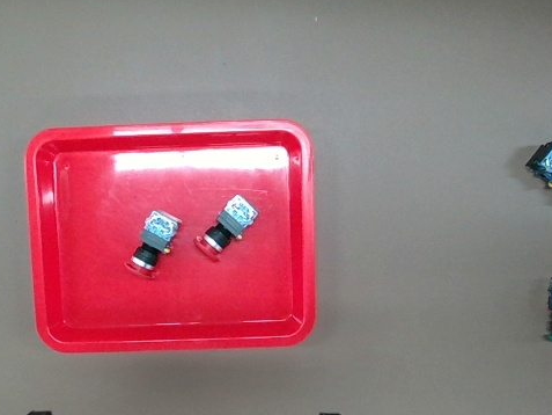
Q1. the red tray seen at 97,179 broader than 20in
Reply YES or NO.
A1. NO.

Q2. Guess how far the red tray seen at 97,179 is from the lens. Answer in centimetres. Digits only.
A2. 54.4

